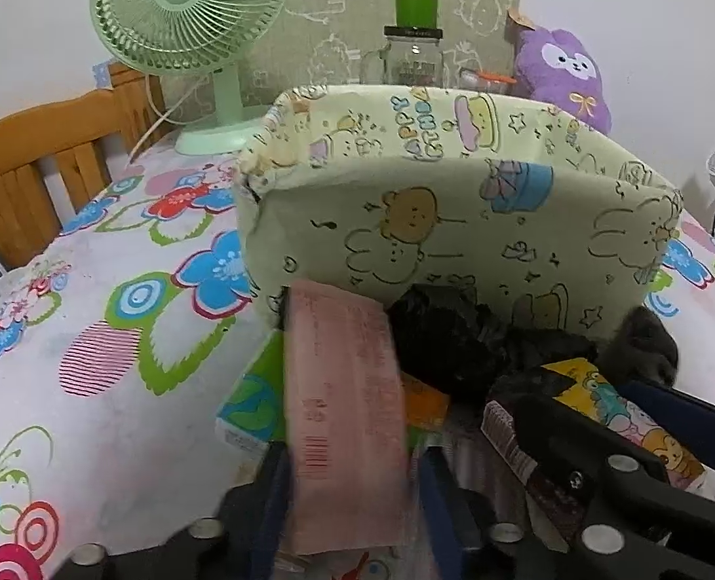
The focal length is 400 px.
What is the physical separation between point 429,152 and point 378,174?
0.535 ft

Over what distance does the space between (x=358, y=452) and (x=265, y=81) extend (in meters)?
0.617

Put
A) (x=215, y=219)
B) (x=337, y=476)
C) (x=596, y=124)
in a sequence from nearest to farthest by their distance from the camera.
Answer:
(x=337, y=476), (x=215, y=219), (x=596, y=124)

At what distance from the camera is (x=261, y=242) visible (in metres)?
0.148

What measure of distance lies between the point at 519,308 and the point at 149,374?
0.618 feet

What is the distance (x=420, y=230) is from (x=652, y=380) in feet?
0.341

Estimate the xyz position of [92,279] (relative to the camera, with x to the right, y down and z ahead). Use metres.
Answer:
(-0.200, -0.015, 0.259)

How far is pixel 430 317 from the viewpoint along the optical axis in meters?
0.146

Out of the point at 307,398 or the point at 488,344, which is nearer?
the point at 307,398

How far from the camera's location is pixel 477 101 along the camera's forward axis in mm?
257

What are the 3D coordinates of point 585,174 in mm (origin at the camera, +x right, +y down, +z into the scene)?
(89, -49, 137)

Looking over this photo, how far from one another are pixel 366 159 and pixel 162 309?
0.166 metres

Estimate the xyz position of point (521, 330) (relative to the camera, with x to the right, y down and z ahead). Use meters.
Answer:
(0.076, 0.017, 0.175)

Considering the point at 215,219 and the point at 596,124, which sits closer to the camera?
the point at 215,219

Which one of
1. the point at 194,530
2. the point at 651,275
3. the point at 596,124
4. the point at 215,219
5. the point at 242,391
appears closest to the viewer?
the point at 194,530

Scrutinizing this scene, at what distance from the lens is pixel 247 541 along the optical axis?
0.220 feet

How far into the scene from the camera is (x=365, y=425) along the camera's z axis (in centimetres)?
12.1

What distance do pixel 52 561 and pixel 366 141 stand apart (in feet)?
1.001

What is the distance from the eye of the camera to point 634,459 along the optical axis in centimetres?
6.9

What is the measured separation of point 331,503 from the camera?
0.349 feet

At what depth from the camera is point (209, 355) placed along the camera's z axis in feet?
0.654

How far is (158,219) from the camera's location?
325mm

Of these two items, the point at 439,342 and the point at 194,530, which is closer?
the point at 194,530
